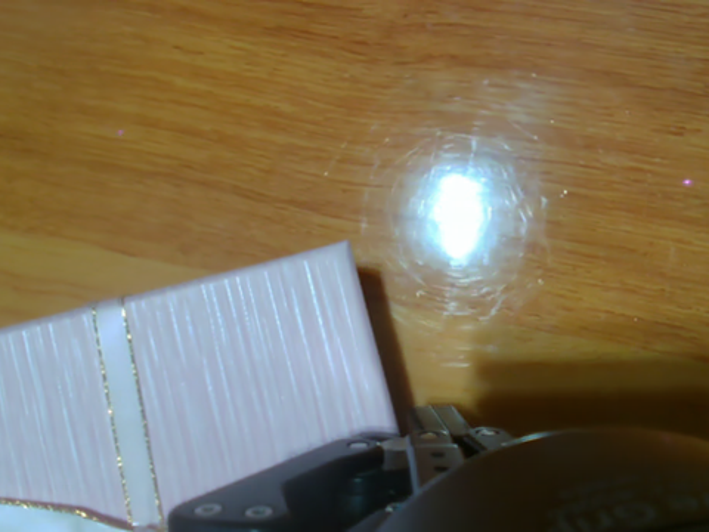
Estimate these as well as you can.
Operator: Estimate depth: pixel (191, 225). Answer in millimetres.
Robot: ~286 mm.
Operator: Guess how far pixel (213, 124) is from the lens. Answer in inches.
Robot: ~11.3 in.
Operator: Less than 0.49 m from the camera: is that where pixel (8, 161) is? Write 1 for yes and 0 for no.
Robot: 1
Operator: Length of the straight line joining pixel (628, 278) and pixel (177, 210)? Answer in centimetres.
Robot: ~18.4 cm.
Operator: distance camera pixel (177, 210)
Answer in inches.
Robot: ~11.3 in.
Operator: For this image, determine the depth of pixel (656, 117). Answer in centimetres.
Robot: ~25.8 cm.
